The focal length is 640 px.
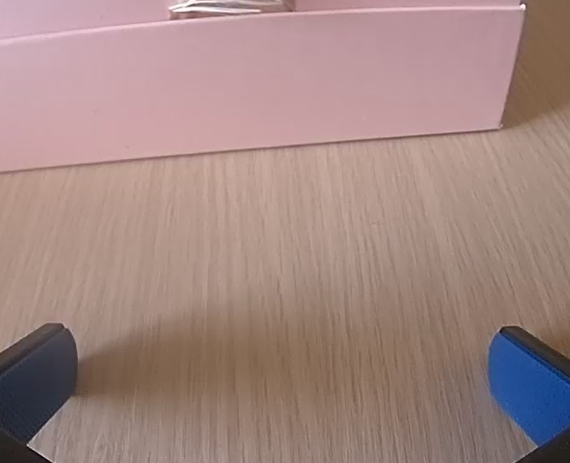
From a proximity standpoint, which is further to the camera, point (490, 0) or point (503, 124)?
point (503, 124)

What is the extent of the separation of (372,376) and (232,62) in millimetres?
103

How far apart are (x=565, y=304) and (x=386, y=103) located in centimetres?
8.9

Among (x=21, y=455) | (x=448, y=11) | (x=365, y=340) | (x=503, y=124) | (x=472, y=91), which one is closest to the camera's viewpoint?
(x=21, y=455)

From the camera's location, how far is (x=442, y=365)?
0.160m

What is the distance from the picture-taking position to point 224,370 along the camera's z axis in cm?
15.9

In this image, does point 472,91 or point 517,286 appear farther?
point 472,91

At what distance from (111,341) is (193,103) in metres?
0.082

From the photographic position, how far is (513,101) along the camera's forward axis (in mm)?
247

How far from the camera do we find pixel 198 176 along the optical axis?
0.690 ft

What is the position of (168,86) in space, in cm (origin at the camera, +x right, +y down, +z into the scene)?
(-3.7, -4.6, 19.7)

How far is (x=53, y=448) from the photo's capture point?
14.1 cm

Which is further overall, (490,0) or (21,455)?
(490,0)

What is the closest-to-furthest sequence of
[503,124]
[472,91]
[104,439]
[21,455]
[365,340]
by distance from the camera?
[21,455] → [104,439] → [365,340] → [472,91] → [503,124]

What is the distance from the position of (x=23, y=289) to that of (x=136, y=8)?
0.089 metres

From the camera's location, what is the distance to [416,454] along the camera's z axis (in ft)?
0.464

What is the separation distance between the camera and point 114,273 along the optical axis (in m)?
0.181

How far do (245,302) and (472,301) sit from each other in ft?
0.208

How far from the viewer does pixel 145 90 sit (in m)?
0.197

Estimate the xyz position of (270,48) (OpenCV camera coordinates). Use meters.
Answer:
(-0.005, -0.056, 0.191)

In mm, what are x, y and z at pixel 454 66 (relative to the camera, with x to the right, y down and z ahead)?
(57, -55, 205)

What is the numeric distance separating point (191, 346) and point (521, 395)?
83mm

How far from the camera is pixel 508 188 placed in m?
0.209
